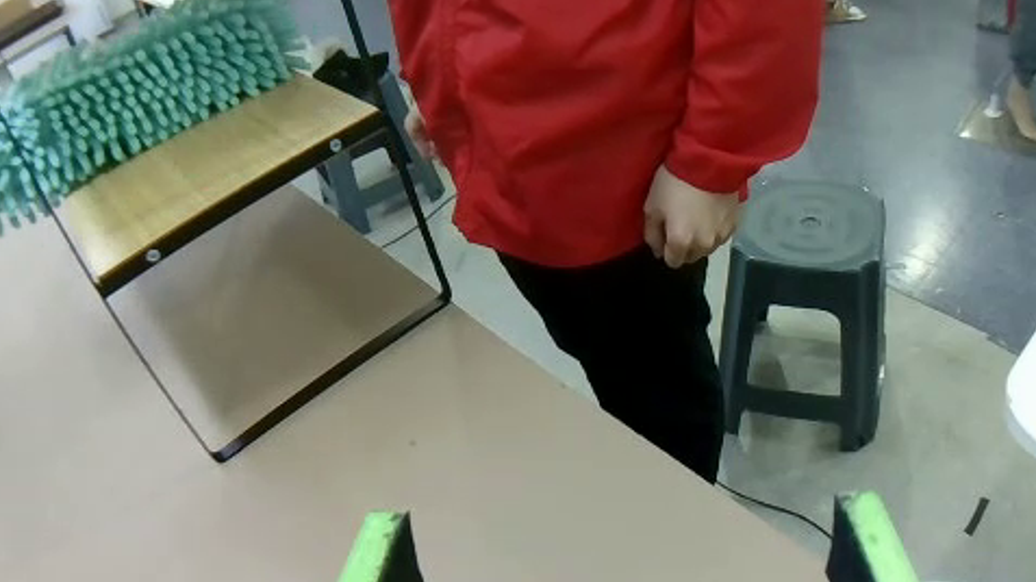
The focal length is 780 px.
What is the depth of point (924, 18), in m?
2.93
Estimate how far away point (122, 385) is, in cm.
55.8
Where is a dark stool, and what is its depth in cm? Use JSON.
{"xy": [811, 244], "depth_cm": 127.9}
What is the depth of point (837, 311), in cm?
128.3
